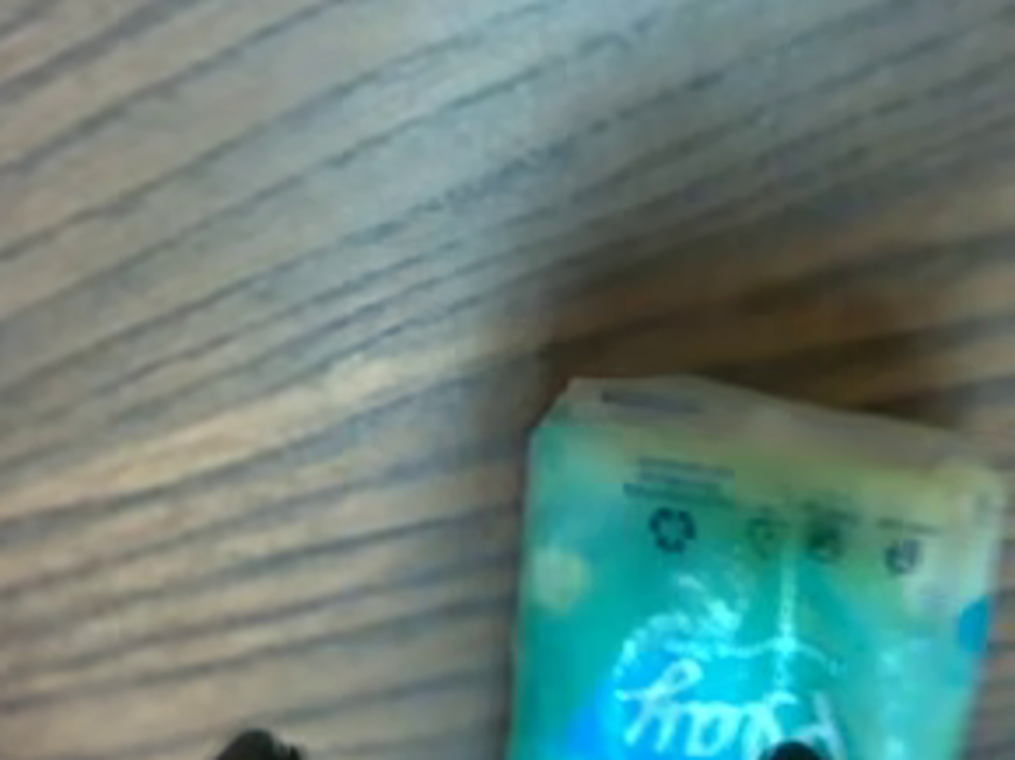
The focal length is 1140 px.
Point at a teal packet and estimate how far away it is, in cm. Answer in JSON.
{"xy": [764, 530], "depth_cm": 11.3}
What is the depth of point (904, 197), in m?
0.14
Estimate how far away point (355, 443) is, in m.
0.15
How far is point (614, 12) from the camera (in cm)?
13.6
